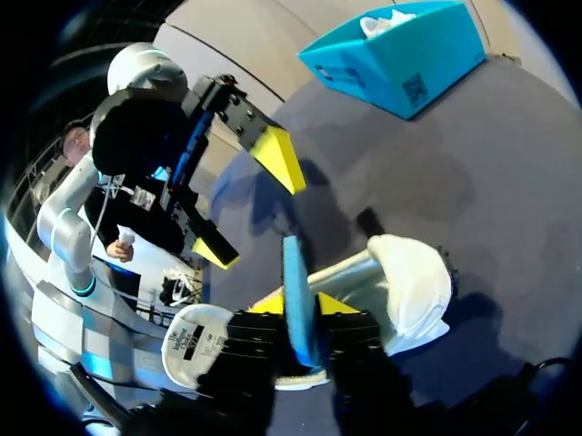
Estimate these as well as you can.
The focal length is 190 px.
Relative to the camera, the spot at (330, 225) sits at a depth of 26.2 cm.
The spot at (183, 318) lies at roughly 10.6 cm from the camera.
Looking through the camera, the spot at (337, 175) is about 29.1 cm away.
